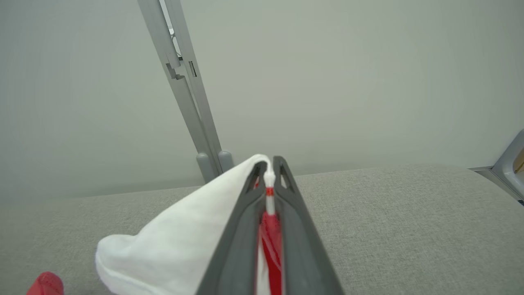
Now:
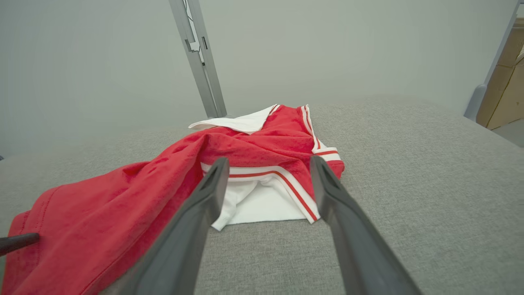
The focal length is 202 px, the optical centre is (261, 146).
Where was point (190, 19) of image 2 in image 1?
[173, 36]
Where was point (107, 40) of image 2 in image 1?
[64, 60]
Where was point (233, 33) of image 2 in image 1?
[230, 58]
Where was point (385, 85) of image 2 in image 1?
[416, 126]
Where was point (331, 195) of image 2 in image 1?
on the gripper
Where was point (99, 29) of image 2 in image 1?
[53, 46]
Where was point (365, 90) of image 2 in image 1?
[392, 130]
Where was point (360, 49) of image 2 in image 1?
[393, 85]
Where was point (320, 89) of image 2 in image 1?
[337, 127]
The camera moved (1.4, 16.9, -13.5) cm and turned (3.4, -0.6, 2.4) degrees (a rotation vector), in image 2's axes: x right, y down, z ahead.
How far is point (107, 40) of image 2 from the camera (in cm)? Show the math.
Match in image 1: (64, 60)
Lens distortion: too large to triangulate
Depth ≈ 58.8 cm
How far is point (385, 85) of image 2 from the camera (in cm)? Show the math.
Match in image 1: (416, 126)
Lens distortion: small
Without the rotation = (416, 126) rotated by (-3.4, 0.6, -2.4) degrees = (418, 131)
Disparity in y = 131 − 85 = 46 px
Pixels from centre = 131 − 146 = -15 px
Depth = (focal length × move down − pixels from centre × move ahead) ÷ disparity = (202 × 16.9 − (-15) × (-13.5)) ÷ 46 = (3413.8 − 202.5) ÷ 46 = 3211.3 ÷ 46 = 69.8 cm
